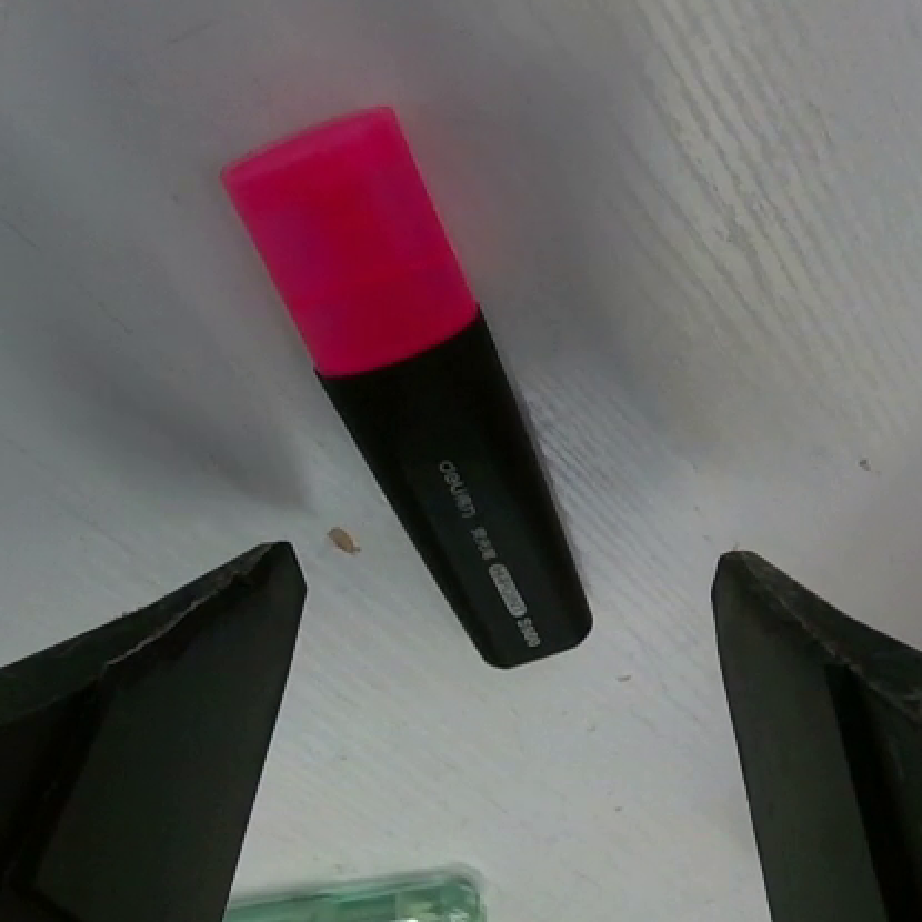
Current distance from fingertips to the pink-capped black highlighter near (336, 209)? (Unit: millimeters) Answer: 64
